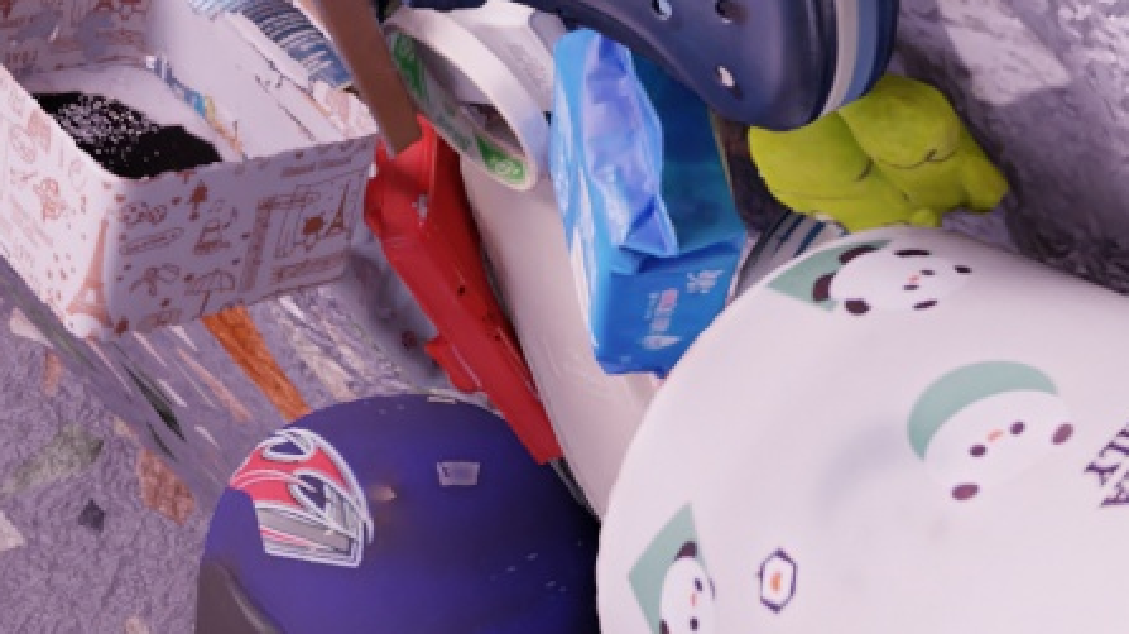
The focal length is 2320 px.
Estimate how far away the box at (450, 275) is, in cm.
105.2
